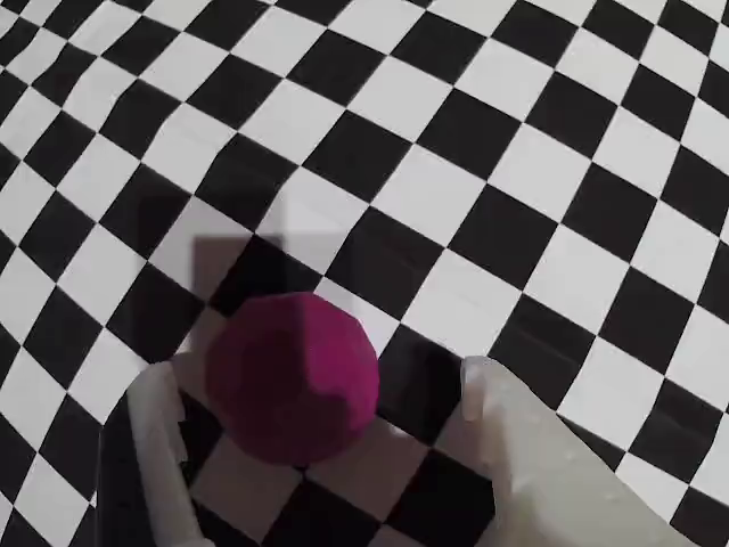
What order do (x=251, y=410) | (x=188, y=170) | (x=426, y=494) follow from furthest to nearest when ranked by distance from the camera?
(x=188, y=170)
(x=426, y=494)
(x=251, y=410)

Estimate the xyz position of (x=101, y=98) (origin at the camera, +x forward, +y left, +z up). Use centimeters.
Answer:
(15.6, 9.0, 5.0)

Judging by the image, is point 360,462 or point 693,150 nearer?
point 360,462

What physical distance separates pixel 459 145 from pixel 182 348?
0.270 ft

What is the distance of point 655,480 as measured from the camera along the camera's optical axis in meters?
0.127

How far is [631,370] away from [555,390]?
0.063 ft

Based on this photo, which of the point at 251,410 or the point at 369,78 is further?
the point at 369,78

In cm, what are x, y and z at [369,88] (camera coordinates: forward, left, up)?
(15.6, 1.0, 4.7)

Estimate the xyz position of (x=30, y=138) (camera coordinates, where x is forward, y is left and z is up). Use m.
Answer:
(0.152, 0.116, 0.040)

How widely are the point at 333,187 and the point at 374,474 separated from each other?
2.64 inches

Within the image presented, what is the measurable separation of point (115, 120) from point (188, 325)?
6.5cm

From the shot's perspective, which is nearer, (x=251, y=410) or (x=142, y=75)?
(x=251, y=410)

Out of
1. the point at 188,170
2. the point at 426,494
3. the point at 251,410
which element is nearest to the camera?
the point at 251,410

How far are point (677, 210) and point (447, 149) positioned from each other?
0.201 ft

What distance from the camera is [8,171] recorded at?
14.9cm

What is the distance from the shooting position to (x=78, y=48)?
0.532 ft

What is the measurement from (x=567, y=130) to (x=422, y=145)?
1.49 inches

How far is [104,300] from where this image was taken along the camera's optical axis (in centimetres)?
13.9

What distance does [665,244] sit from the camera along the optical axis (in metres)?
0.144

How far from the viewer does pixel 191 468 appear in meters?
0.128

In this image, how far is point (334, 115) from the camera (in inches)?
6.04

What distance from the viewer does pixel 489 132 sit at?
0.500ft

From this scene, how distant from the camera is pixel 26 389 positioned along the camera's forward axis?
5.15 inches
